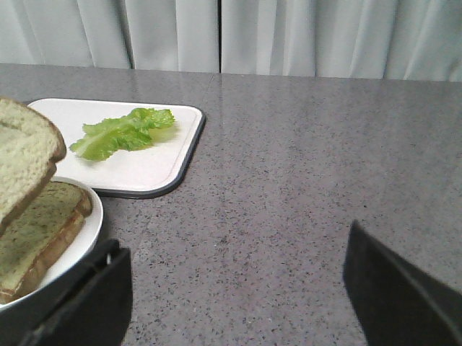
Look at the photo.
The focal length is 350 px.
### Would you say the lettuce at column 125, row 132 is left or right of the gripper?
left

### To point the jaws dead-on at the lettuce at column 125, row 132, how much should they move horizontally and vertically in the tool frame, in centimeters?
15.1 to the left / 6.3 down

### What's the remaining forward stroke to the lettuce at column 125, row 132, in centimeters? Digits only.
38.7

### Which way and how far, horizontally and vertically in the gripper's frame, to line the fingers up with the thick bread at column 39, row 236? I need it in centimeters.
18.2 to the left / 11.0 down

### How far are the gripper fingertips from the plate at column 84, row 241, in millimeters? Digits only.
274

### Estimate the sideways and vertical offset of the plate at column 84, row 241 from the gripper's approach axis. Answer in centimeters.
14.4 to the left / 12.1 down

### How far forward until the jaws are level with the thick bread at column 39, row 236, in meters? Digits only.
0.192

